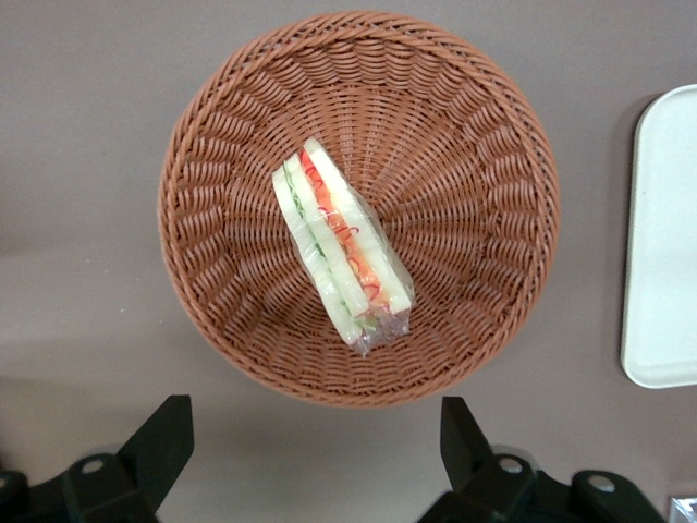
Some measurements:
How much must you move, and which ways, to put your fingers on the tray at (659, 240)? right: 28.0cm, up: 4.2cm and forward: 20.8cm
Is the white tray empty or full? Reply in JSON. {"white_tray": "empty"}
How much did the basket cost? I can't tell the basket's price from a photo.
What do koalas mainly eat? Eucalyptus leaves
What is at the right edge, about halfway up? A white tray
